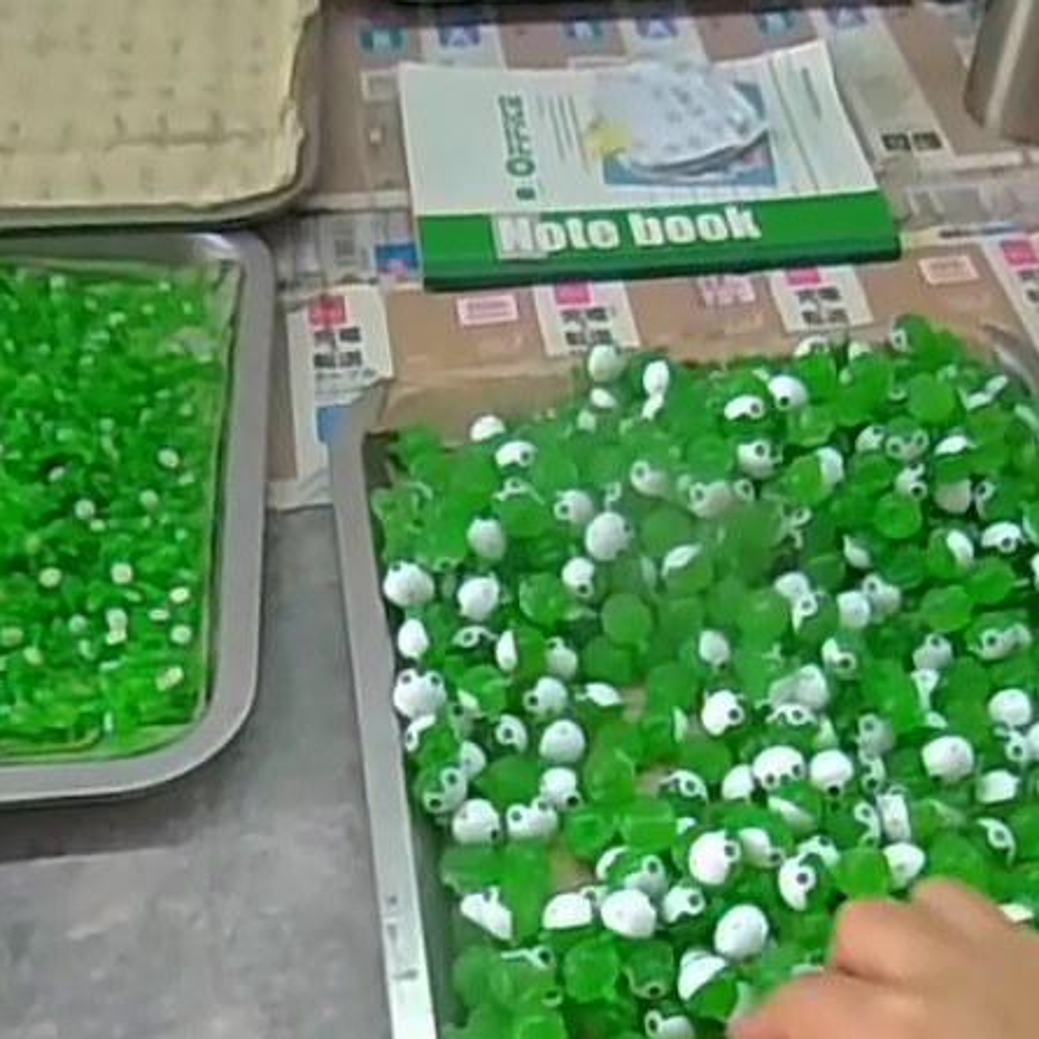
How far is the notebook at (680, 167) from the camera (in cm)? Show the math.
Edge pixels: (407, 179), (866, 150)
True span: about 19.7 cm
Span in pixels = sqrt((866 - 407)^2 + (179 - 150)^2) = 460 px
Focal length: about 1480 px
Distance = focal length * true span / span in pixels = 1480 * 19.7 / 460 = 63.4 cm
